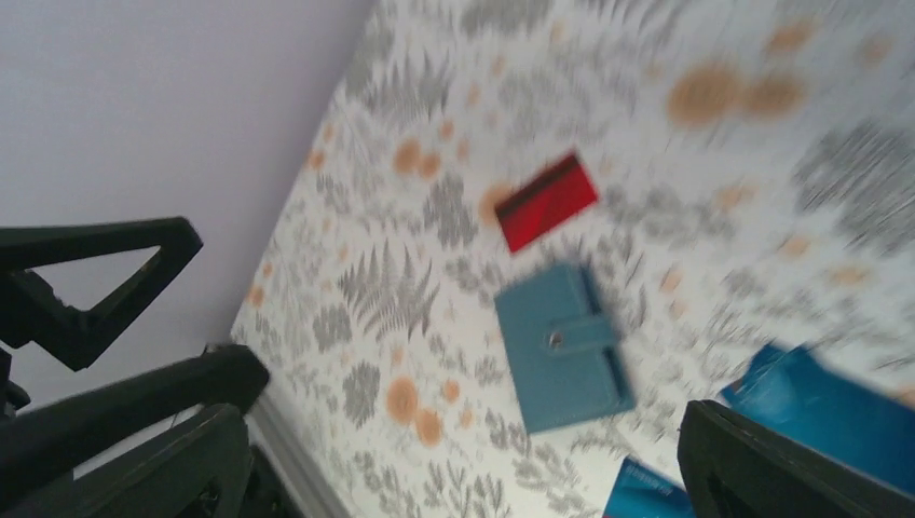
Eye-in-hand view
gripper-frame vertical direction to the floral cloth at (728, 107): up
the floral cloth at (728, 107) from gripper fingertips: 300mm
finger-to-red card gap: 296mm
